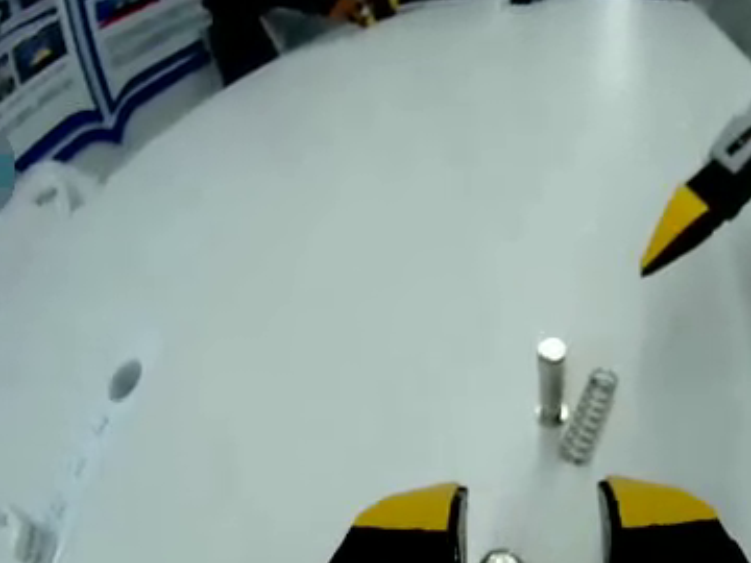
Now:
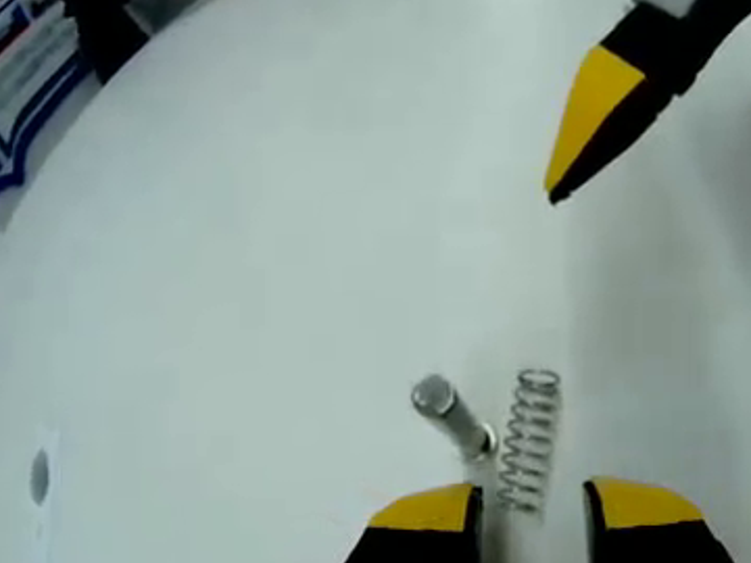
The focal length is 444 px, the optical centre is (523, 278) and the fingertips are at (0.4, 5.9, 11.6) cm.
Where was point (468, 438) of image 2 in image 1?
[553, 401]
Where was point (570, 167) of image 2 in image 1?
[656, 257]
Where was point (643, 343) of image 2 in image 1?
[676, 370]
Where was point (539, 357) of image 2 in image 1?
[604, 367]
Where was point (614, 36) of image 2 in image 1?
[693, 180]
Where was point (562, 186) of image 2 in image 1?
[649, 267]
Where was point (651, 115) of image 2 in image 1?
[708, 232]
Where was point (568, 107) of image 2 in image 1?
[660, 221]
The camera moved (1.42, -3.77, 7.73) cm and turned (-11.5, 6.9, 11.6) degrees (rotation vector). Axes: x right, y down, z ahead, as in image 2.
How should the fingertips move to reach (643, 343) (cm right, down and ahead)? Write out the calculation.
Match in image 1: (676, 370)
Lens distortion: small
Corrected for the turn = (676, 370) rotated by (11.5, -6.9, -11.6) degrees = (622, 253)
Disparity in y = 253 - 343 = -90 px
Pixels from centre = 253 - 278 = -25 px
Depth = (focal length * move down - pixels from centre * move ahead) / disparity = (444 * (-3.77) - (-25) * 7.73) / (-90) = (-1673.88 - (-193.25)) / (-90) = -1480.63 / (-90) = 16.5 cm
Right of the camera ~ 4.6 cm
Down from the camera ~ 2.5 cm
From the fingertips = (right, down, depth) - fingertips = (4.6, 2.5, 16.5) - (0.4, 5.9, 11.6) = (4.2, -3.4, 4.9) cm
Between the fingers? no
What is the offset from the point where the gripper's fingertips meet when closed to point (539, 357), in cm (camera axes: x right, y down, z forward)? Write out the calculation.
Match in image 1: (604, 367)
Lens distortion: small
Corrected for the turn = (604, 367) rotated by (11.5, -6.9, -11.6) degrees = (556, 264)
Disparity in y = 264 - 357 = -93 px
Pixels from centre = 264 - 278 = -14 px
Depth = (focal length * move down - pixels from centre * move ahead) / disparity = (444 * (-3.77) - (-14) * 7.73) / (-93) = (-1673.88 - (-108.22)) / (-93) = -1565.66 / (-93) = 16.8 cm
Right of the camera = (x - centre x) * depth / focal length = (539 - 523) * 16.8 / 444 = 0.6 cm
Down from the camera = (y - centre y) * depth / focal length = (357 - 278) * 16.8 / 444 = 3.0 cm
From the fingertips = (right, down, depth) - fingertips = (0.6, 3.0, 16.8) - (0.4, 5.9, 11.6) = (0.2, -2.9, 5.2) cm
Between the fingers? no
